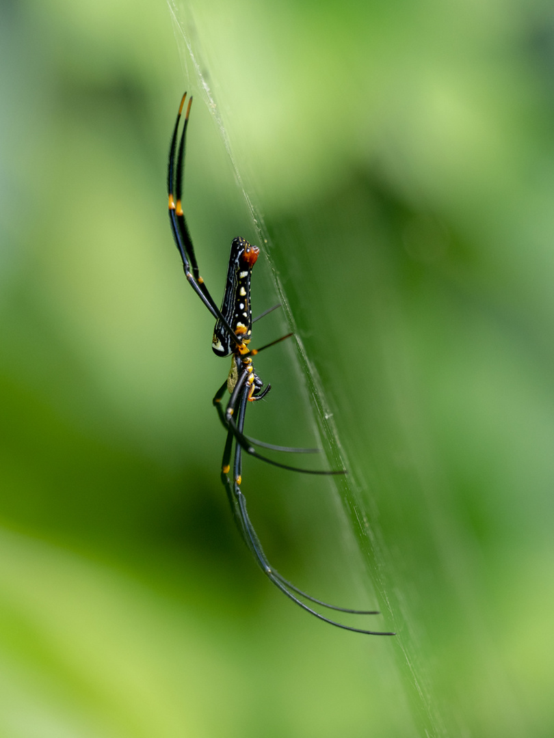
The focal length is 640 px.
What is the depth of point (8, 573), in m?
0.147
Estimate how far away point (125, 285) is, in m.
0.174
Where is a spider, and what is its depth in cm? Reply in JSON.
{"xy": [238, 376], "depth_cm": 15.7}
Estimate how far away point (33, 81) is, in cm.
16.8
